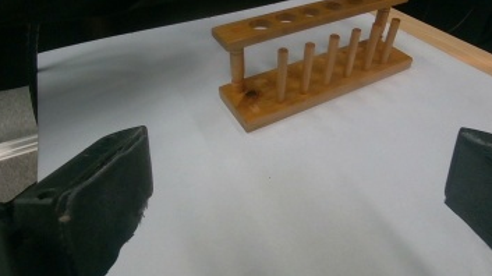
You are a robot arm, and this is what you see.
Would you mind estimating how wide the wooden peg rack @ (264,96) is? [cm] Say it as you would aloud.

Ten centimetres

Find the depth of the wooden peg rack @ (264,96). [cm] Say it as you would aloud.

Thirty-two centimetres

